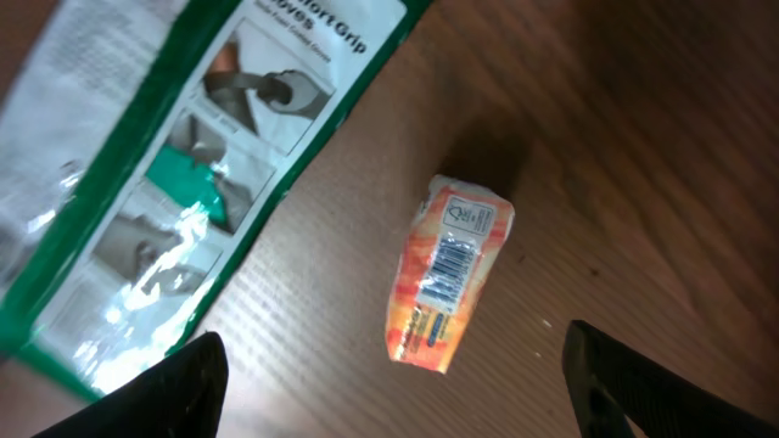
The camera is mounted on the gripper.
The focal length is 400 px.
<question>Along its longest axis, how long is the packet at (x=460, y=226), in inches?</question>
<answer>~3.0 inches</answer>
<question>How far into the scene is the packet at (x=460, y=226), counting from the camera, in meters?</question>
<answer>~0.147 meters</answer>
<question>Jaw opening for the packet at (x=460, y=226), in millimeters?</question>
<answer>~34 millimeters</answer>
